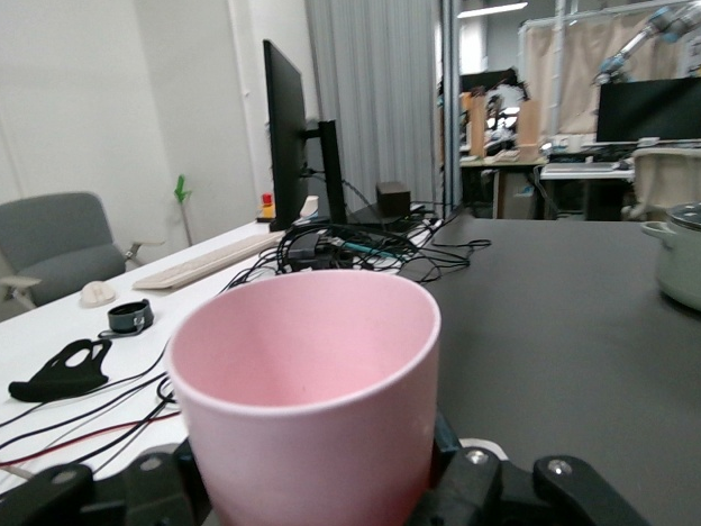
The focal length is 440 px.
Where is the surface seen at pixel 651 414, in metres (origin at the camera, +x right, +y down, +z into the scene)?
(0.325, 0.164, 0.460)

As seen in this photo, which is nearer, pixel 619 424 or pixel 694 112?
pixel 619 424

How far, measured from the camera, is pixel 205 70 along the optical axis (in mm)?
2278

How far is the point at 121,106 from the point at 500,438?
2.49 m

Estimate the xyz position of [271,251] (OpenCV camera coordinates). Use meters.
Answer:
(-0.222, -0.033, 1.230)

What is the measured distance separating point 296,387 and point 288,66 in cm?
84.4

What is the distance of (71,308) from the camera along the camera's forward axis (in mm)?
929

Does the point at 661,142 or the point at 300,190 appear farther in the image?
the point at 661,142

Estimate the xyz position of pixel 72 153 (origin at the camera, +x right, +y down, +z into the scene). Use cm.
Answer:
(-131.3, -51.7, 206.5)

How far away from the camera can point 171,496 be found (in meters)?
0.09

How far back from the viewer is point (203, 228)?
262.6cm

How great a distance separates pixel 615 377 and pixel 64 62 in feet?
8.07

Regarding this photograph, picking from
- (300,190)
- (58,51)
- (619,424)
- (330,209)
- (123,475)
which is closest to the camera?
(123,475)

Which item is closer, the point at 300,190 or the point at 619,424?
the point at 619,424

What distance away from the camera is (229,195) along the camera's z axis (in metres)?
2.47

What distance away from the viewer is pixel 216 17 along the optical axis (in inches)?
85.07

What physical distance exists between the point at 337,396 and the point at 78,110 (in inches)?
96.15

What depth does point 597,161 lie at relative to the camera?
7.892ft

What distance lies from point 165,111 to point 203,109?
0.27 meters

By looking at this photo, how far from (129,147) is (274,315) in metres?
2.56

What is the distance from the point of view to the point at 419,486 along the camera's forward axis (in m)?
0.11

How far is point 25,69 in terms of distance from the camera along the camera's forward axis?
1874 millimetres

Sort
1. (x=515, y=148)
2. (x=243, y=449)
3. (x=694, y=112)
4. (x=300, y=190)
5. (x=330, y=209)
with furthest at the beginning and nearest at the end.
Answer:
1. (x=515, y=148)
2. (x=694, y=112)
3. (x=330, y=209)
4. (x=300, y=190)
5. (x=243, y=449)
